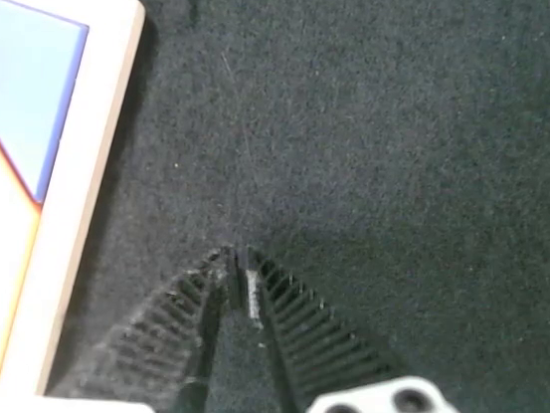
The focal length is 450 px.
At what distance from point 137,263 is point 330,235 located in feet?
0.19

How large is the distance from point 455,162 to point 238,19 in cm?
7.8

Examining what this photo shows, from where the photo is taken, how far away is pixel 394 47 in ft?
0.44

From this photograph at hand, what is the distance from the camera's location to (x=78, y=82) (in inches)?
4.96

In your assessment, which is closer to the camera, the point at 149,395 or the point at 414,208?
the point at 149,395

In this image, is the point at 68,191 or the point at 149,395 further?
the point at 68,191

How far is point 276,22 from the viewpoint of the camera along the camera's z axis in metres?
0.13

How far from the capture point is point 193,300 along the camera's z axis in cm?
10.9

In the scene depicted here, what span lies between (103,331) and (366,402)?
0.09 meters

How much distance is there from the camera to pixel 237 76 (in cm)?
13.1

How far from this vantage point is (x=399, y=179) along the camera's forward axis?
0.14m

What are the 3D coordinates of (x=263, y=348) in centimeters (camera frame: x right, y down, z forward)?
(-0.4, 4.4, 14.1)

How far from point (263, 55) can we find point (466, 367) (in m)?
0.12

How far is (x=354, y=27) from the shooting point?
132mm

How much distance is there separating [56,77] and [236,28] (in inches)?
2.05

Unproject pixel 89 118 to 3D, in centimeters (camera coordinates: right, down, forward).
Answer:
(-5.3, -2.5, 12.8)

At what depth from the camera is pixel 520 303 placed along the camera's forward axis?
0.14 m

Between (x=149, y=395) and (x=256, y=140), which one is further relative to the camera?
(x=256, y=140)

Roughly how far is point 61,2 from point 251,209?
0.08 meters

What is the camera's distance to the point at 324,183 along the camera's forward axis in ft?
0.45

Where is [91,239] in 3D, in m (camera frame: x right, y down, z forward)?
(-0.054, 0.010, 0.134)
